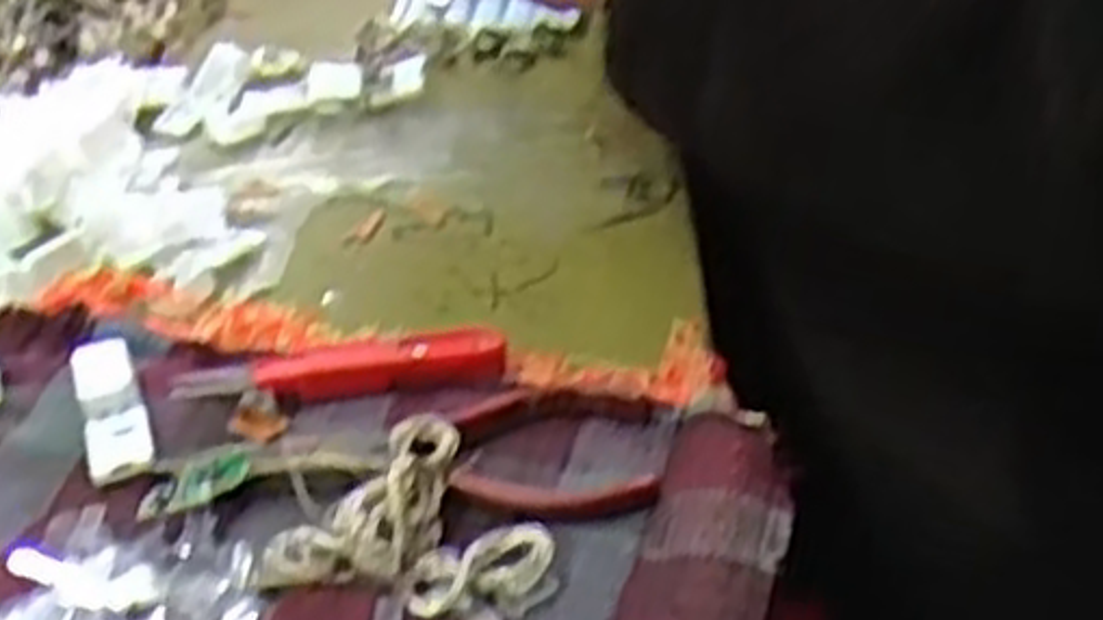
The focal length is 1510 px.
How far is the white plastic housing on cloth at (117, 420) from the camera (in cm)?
48.6
